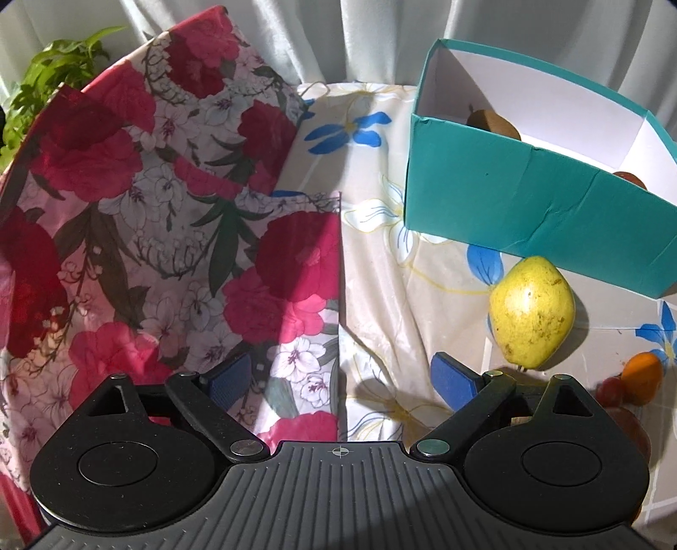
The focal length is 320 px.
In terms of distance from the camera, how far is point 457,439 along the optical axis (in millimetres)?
64

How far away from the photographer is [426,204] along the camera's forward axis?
230 millimetres

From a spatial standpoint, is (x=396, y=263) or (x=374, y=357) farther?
(x=396, y=263)

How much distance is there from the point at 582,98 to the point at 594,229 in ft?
0.690

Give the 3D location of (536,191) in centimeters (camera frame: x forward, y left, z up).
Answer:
(17.7, -13.3, 5.9)

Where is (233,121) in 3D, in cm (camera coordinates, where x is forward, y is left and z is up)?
(27.1, 10.3, 15.5)

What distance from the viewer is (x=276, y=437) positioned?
18.7 centimetres

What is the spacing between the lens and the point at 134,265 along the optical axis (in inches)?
7.20

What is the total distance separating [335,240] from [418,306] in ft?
0.289

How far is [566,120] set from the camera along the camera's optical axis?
0.277m

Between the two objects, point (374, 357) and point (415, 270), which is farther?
point (415, 270)

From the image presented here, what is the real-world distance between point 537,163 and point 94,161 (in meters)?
0.294

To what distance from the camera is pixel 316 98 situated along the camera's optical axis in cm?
40.0

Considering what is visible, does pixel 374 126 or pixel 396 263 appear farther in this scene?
pixel 374 126

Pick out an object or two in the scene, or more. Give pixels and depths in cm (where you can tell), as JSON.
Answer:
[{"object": "red floral bag", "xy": [169, 211], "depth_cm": 21.8}, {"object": "green plant", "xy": [50, 71]}, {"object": "yellow-green pear", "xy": [530, 313], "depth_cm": 16.4}, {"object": "teal box", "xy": [528, 203], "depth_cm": 18.8}]

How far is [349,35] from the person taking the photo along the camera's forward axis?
338 millimetres

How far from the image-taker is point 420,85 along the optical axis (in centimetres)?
19.7

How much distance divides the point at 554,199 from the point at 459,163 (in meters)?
0.073
